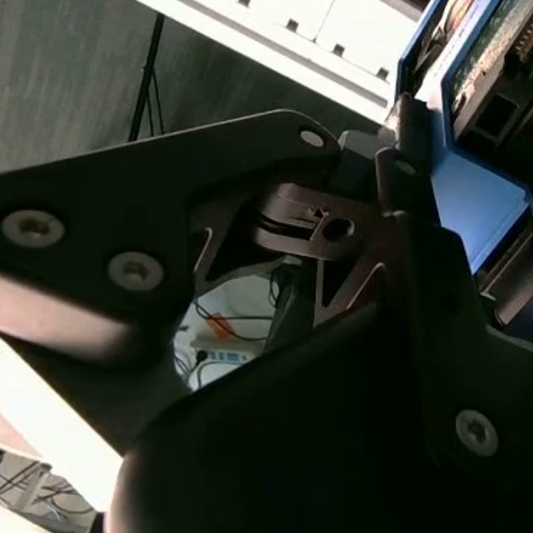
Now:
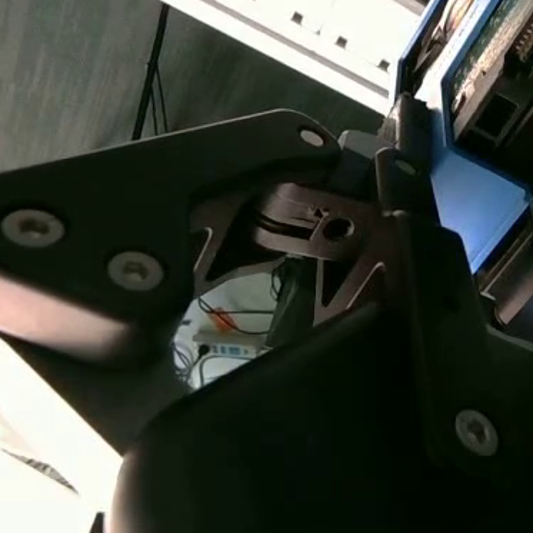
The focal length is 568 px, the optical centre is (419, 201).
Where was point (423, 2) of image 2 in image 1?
[422, 6]
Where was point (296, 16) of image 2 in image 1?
[291, 23]
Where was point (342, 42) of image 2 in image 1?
[339, 50]
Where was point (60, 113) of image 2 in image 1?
[56, 117]
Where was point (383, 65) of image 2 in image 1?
[382, 73]
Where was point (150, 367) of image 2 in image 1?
on the gripper
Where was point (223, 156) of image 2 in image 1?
on the gripper
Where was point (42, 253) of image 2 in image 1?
on the gripper
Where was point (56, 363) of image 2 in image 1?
on the gripper
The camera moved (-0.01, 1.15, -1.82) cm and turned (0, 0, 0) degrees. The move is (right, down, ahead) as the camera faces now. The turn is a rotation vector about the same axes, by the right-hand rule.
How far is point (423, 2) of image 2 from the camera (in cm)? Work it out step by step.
Match in image 1: (422, 6)
Lens distortion: small
Corrected for the turn = (422, 6) rotated by (0, 0, 0) degrees = (422, 6)
Shift in y = 6 - 2 = 4 px, too small to triangulate
Depth by eye ≈ 41.4 cm
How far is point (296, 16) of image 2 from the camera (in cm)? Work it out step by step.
Match in image 1: (291, 23)
Lens distortion: small
Corrected for the turn = (291, 23) rotated by (0, 0, 0) degrees = (291, 23)
Shift in y = 23 - 16 = 7 px, too small to triangulate
Depth by eye ≈ 46.2 cm
